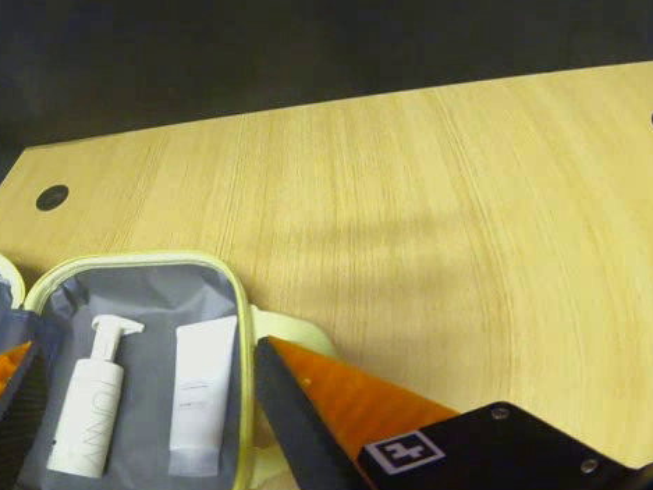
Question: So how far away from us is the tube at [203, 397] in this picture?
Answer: 336 mm

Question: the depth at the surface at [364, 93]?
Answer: 552 mm

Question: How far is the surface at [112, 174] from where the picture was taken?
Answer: 563 mm

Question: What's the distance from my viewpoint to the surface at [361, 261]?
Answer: 445 mm

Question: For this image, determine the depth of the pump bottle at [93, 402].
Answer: 321 mm

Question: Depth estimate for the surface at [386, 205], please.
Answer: 480 mm

